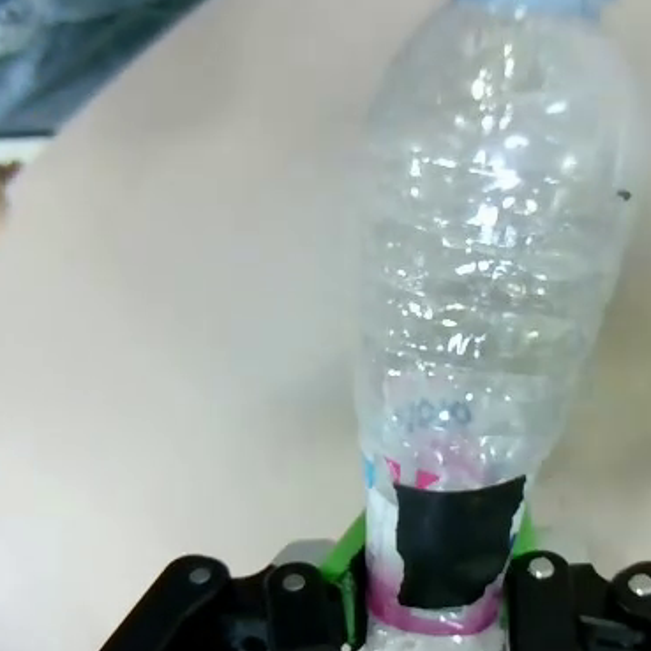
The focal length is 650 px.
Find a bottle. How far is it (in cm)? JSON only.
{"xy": [496, 182], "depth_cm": 8.5}
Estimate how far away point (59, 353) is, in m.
0.25
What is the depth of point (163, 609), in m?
0.10
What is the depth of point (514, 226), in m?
0.09
